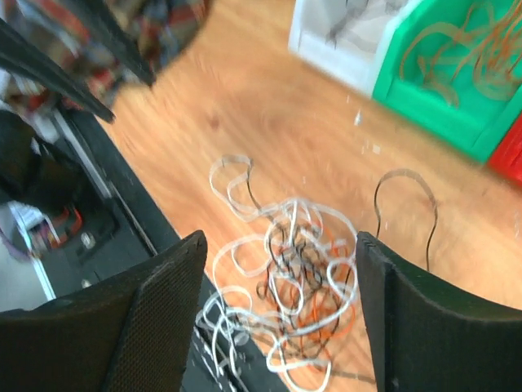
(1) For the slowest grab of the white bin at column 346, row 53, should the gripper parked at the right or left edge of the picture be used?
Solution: Left.
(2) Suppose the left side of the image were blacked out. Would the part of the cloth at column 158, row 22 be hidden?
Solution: Yes.
